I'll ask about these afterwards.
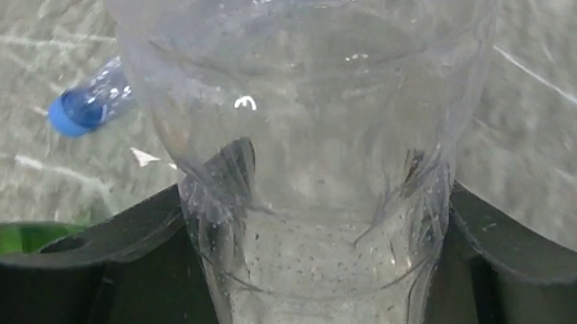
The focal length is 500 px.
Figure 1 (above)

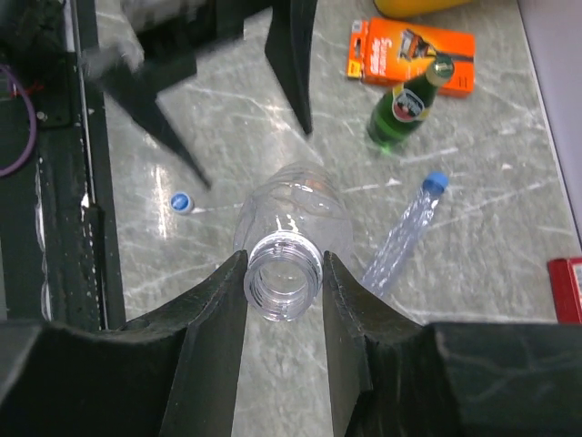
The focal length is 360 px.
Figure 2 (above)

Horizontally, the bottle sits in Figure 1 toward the left.
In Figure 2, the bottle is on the right.
